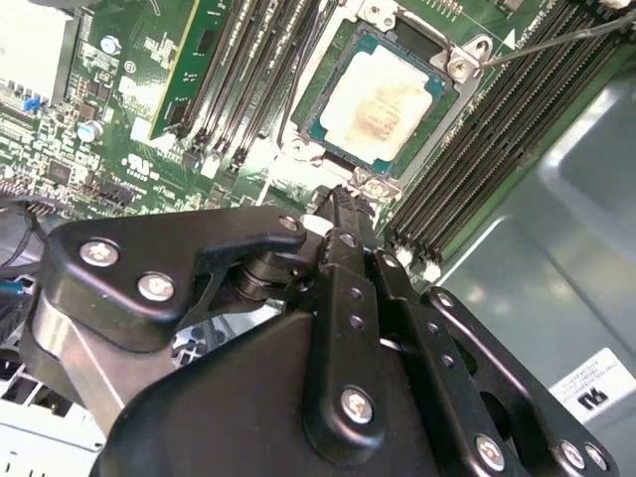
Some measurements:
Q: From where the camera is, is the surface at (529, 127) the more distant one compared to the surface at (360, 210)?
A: Yep.
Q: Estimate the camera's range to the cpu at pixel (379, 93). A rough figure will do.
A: 7 inches.
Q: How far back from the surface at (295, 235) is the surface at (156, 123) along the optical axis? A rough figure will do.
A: 2 inches.
